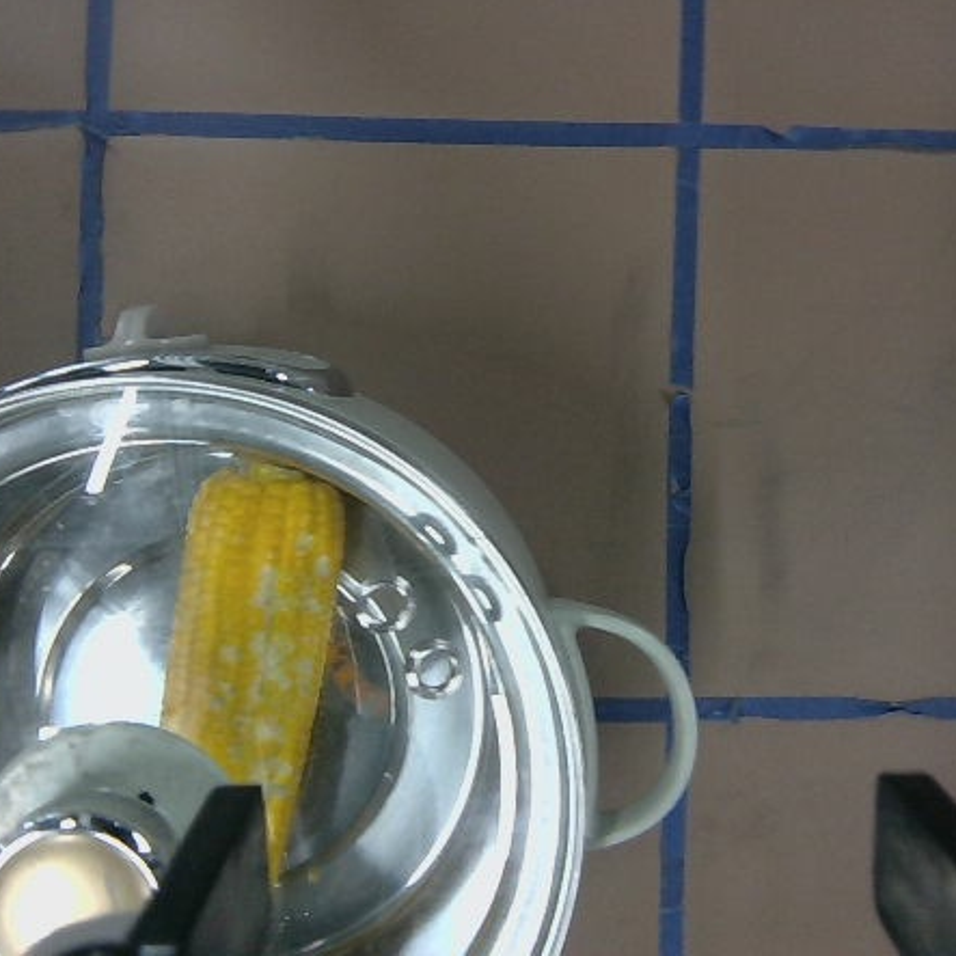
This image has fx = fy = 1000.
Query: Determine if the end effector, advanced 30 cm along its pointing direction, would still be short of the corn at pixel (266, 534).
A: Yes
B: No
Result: B
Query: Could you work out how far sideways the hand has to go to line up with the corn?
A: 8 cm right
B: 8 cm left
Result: B
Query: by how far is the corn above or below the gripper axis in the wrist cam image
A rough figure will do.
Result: 1 cm up
